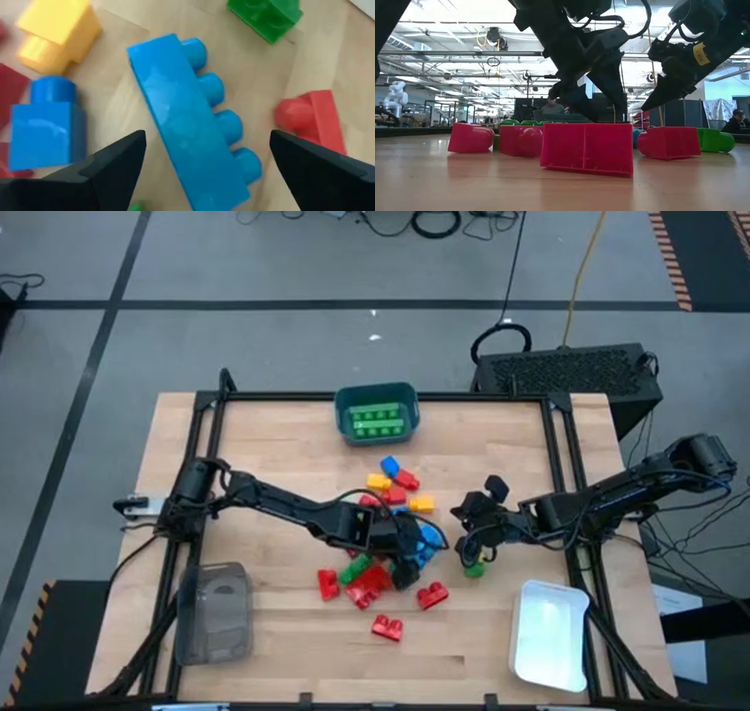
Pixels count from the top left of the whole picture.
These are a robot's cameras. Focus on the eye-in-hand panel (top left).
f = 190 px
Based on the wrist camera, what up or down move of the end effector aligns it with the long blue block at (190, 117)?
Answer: 0.2 in up.
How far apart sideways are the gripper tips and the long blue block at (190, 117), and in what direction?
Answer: 0.4 in left.
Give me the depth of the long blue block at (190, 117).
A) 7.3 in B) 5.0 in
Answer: B)
